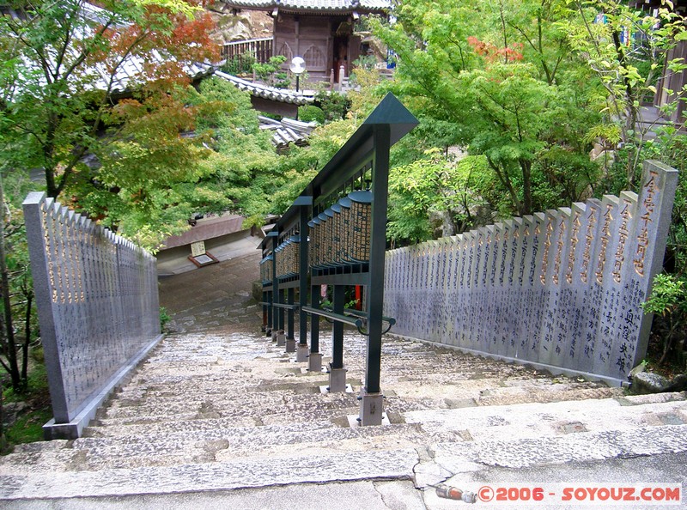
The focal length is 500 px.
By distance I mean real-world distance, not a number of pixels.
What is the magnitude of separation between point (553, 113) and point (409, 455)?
15.3 ft

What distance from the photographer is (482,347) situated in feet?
22.7

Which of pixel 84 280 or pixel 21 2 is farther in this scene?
pixel 21 2

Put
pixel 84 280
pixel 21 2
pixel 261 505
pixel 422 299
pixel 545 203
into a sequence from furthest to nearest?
pixel 422 299
pixel 545 203
pixel 21 2
pixel 84 280
pixel 261 505

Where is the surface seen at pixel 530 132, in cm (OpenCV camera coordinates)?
(217, -142, 585)

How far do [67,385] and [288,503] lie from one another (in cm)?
219

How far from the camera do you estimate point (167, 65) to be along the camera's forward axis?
6762mm

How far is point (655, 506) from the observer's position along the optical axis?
2041 mm

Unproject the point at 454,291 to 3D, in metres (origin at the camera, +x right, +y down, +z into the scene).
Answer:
(1.77, 0.58, 8.01)

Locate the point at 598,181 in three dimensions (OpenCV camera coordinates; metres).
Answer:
(3.41, -0.98, 6.75)

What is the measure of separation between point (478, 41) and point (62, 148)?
4.95 meters

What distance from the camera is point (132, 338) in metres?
6.99

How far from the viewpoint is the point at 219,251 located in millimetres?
22406

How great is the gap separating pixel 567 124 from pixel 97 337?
6.19 meters

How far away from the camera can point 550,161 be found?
7.83 meters

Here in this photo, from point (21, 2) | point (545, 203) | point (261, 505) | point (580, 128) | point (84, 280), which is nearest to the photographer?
point (261, 505)

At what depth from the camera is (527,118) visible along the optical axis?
560 cm

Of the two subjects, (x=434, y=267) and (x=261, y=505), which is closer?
(x=261, y=505)

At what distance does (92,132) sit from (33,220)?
3.05 metres

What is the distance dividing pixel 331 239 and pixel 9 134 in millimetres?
3430

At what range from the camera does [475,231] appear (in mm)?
7312

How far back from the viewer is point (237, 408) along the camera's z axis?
398cm

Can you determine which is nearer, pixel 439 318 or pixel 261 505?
pixel 261 505
